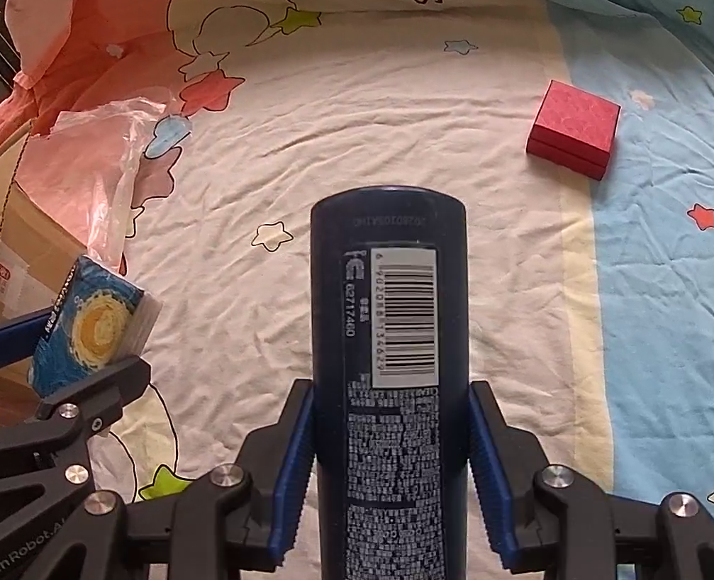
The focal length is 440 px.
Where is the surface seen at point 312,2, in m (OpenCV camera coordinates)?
(-0.061, -0.347, 0.443)

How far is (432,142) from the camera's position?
0.36 m

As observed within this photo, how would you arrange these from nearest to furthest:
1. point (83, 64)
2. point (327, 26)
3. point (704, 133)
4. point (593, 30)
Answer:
1. point (704, 133)
2. point (593, 30)
3. point (327, 26)
4. point (83, 64)

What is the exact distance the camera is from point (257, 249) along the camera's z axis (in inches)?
13.54

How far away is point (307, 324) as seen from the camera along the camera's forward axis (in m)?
0.31

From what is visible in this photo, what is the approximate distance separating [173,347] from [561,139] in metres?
0.35

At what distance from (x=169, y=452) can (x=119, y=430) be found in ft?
0.19

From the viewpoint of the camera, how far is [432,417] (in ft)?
0.32

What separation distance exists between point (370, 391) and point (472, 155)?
29.7cm

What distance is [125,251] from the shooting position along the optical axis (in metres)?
0.38

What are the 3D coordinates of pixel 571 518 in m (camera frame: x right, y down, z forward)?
(0.036, 0.040, 0.062)

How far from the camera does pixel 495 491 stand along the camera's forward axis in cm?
7.6

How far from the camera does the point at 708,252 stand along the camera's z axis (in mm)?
271

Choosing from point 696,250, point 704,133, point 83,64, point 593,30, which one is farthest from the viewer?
point 83,64

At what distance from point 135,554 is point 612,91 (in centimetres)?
48.0

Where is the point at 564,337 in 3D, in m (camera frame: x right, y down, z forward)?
(0.141, 0.033, 0.273)

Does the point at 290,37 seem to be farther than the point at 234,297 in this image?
Yes

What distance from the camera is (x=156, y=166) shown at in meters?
0.41

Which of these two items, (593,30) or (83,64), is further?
(83,64)

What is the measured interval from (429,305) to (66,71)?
27.37 inches

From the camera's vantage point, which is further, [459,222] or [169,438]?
[169,438]

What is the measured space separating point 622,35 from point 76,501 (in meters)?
0.59

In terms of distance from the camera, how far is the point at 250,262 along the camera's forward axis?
340 millimetres
